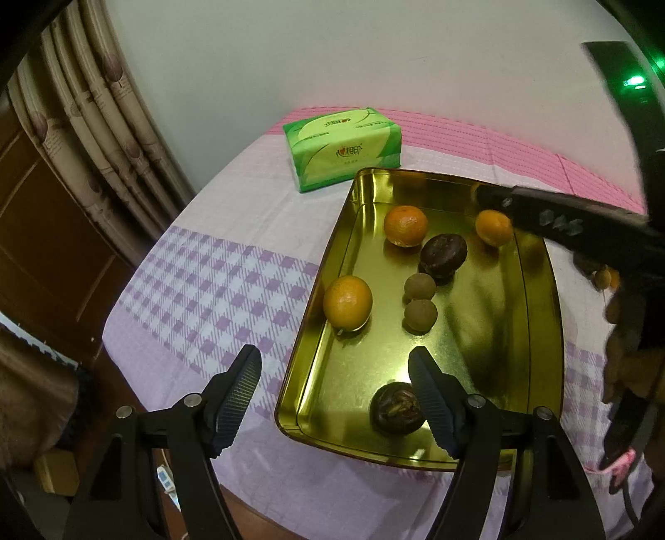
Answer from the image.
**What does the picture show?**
A gold tray holding orange, dark and small brown round fruits sits on a cloth-covered table beside a green tissue pack, with black gripper parts in view.

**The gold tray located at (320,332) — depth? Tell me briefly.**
Somewhere near 18.7 centimeters.

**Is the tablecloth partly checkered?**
Yes, partly checkered.

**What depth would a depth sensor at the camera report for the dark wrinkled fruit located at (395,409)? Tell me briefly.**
It's 13.9 centimeters away.

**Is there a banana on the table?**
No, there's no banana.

